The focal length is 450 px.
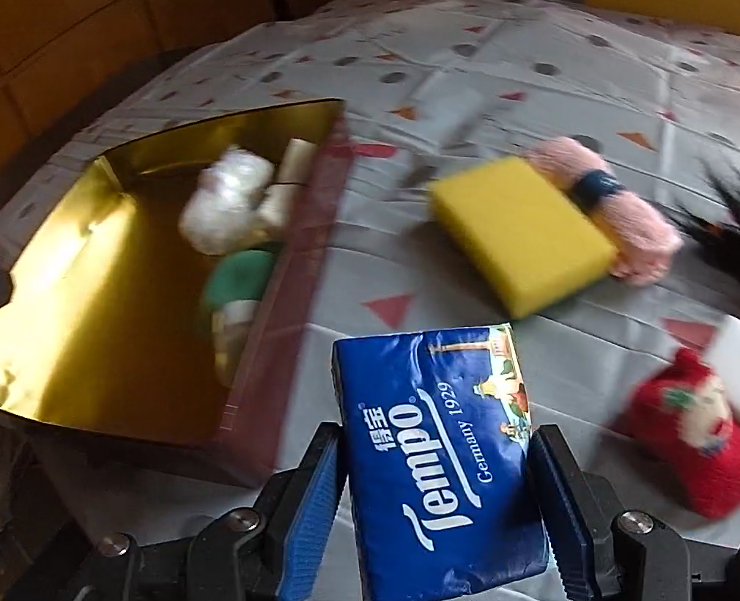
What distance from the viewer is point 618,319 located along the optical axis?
0.231 metres

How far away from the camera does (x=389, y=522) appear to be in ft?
0.318

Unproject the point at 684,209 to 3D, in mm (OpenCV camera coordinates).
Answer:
(233, -72, 274)

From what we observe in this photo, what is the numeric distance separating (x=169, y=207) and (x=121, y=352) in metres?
0.153

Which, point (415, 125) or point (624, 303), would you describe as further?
point (415, 125)

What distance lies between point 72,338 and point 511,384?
1.108 ft

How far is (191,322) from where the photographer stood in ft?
0.934

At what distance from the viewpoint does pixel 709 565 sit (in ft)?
0.181

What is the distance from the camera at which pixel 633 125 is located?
0.348 metres

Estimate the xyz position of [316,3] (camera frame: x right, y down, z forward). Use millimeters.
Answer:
(-207, -947, 1214)

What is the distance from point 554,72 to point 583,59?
6.1 centimetres

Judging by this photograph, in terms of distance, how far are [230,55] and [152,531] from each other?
27.89 inches

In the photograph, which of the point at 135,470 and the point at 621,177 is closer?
the point at 135,470

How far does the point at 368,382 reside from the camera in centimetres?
11.5

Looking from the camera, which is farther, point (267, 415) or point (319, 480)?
point (267, 415)

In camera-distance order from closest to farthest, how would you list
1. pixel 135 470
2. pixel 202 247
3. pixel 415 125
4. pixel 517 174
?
pixel 135 470 → pixel 517 174 → pixel 202 247 → pixel 415 125

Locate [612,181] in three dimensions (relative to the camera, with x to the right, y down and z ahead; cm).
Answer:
(15.2, -7.8, 25.0)

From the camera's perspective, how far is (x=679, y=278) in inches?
9.49

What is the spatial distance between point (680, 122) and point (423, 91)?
273 mm

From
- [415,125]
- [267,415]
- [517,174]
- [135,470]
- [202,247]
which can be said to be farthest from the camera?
[415,125]

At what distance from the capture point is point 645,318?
228 millimetres

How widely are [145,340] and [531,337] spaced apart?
0.819 feet

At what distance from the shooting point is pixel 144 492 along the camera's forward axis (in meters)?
0.213
